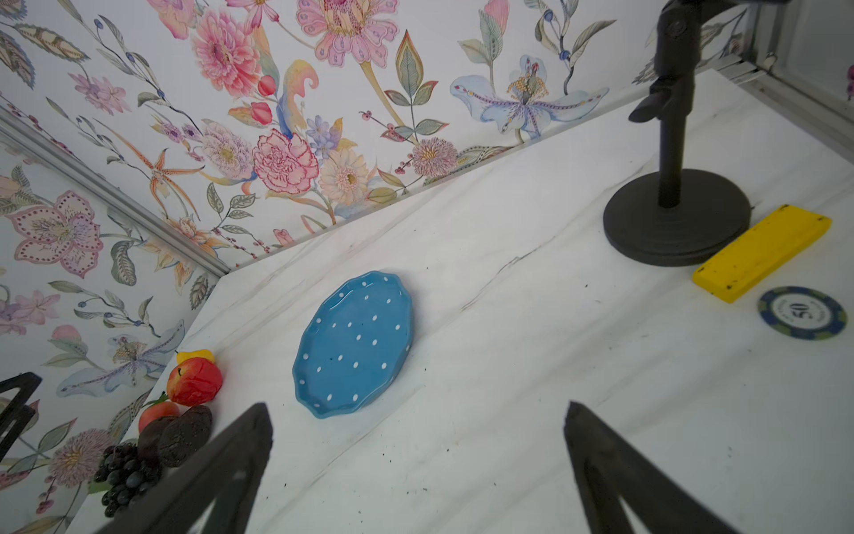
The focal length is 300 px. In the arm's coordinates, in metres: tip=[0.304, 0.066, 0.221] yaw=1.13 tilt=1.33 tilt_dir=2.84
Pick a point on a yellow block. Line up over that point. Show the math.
Yellow block: pixel (736, 271)
Spot straight below the gripper: (558, 527)
Gap right in the picture ≈ 0.189 m
Gap up in the picture ≈ 0.134 m
Picture right, in the arm's axes = (cos(yaw), sin(yaw)) = (cos(1.13), sin(1.13)) = (0.427, 0.904)
Picture up, in the arm's axes = (-sin(yaw), cos(yaw)) = (-0.904, 0.427)
Move = gap right × picture right + gap up × picture up = 0.189 × (0.427, 0.904) + 0.134 × (-0.904, 0.427) = (-0.040, 0.228) m
New position = tip + move = (0.304, 0.066) + (-0.040, 0.228) = (0.264, 0.294) m
Length of the move = √((-0.040)² + 0.228²) = 0.231 m
Already lined up (within 0.02 m)? 0.231 ≥ 0.02, so no
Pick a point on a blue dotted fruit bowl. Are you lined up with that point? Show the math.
Blue dotted fruit bowl: pixel (357, 338)
Spot straight below the gripper: (558, 527)
Gap right in the picture ≈ -0.202 m
Gap up in the picture ≈ 0.199 m
Picture right, in the arm's axes = (cos(yaw), sin(yaw)) = (cos(1.13), sin(1.13)) = (0.427, 0.904)
Picture up, in the arm's axes = (-sin(yaw), cos(yaw)) = (-0.904, 0.427)
Move = gap right × picture right + gap up × picture up = -0.202 × (0.427, 0.904) + 0.199 × (-0.904, 0.427) = (-0.266, -0.098) m
New position = tip + move = (0.304, 0.066) + (-0.266, -0.098) = (0.038, -0.032) m
Length of the move = √((-0.266)² + (-0.098)²) = 0.283 m
Lined up (within 0.02 m)? 0.283 ≥ 0.02, so no
